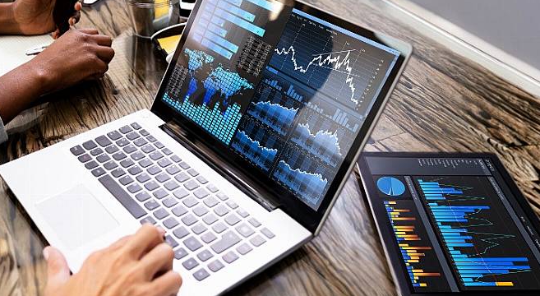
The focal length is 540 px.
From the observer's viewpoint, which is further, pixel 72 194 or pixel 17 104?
pixel 17 104

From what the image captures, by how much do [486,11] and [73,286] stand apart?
2.72 meters

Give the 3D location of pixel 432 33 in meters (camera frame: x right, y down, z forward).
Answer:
(0.37, -0.26, 1.21)

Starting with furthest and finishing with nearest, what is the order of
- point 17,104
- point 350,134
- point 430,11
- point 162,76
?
1. point 430,11
2. point 162,76
3. point 17,104
4. point 350,134

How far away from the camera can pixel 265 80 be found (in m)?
0.73

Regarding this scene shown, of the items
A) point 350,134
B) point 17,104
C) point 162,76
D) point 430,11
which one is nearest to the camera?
point 350,134

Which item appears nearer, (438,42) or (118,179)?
(118,179)

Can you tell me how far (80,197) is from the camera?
0.72 meters

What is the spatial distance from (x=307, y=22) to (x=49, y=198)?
0.41 m

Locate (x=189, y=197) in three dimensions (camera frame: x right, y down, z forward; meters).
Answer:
(-0.10, 0.06, 0.71)

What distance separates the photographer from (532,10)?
2539 mm

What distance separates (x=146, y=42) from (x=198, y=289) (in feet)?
2.29

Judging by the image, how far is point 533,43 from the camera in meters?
2.60

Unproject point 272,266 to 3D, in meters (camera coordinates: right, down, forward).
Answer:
(0.00, 0.14, 0.65)

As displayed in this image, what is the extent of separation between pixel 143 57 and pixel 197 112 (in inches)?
13.6

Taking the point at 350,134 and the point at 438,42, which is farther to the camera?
the point at 438,42

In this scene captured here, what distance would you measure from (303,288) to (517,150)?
1.47 ft

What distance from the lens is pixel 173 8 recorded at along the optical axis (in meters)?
1.14

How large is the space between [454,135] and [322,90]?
0.32 metres

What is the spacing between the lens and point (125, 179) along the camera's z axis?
74 cm

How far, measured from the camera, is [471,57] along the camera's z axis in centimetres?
113

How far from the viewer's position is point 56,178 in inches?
29.5

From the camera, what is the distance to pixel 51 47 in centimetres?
95
